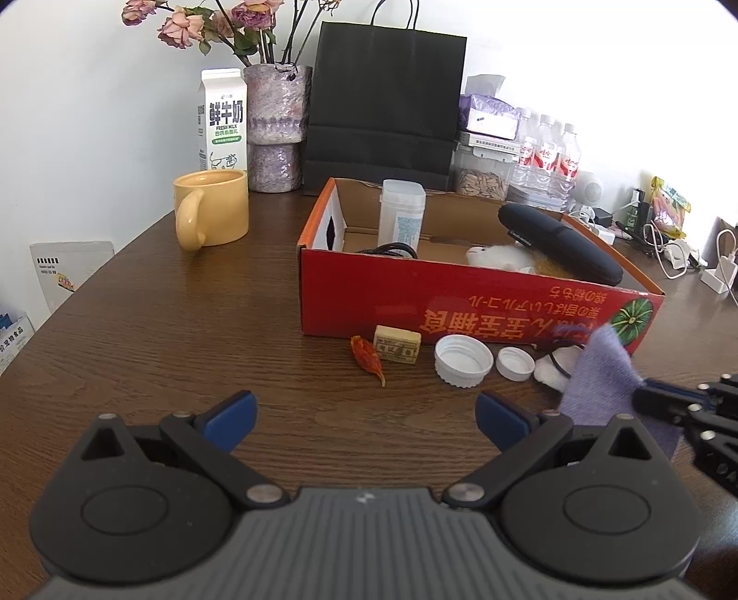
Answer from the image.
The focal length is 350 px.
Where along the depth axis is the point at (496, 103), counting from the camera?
Around 48.5 cm
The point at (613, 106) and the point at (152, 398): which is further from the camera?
The point at (613, 106)
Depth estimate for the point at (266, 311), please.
Around 28.1 cm
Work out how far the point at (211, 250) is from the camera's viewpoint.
Around 37.3 cm
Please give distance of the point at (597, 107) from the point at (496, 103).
Around 35.6 cm
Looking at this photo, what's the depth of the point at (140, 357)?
Around 21.5 cm
